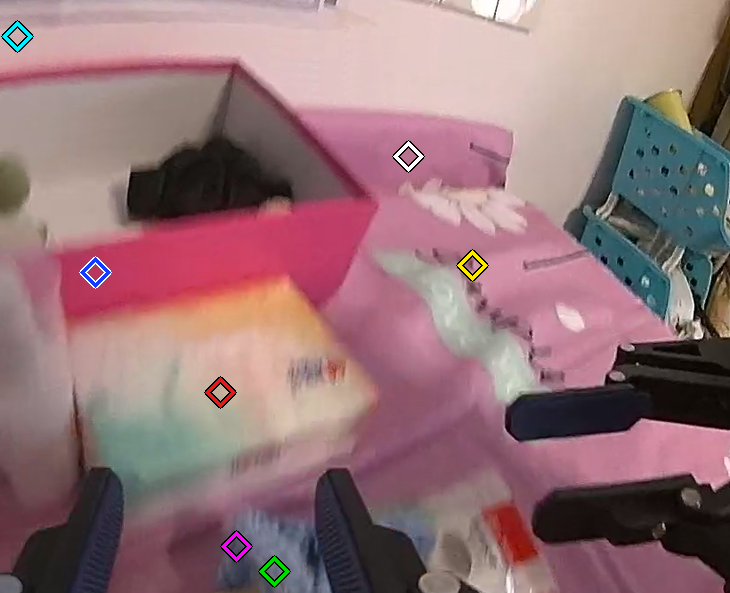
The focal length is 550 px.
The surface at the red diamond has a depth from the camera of 8.2 in.
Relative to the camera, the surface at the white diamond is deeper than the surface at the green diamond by 15.5 in.
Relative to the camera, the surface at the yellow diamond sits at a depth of 17.2 in.
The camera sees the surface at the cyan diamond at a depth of 11.1 in.
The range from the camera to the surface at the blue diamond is 7.9 in.
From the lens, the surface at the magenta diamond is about 7.0 in away.
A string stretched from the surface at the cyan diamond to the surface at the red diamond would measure 11.2 in.
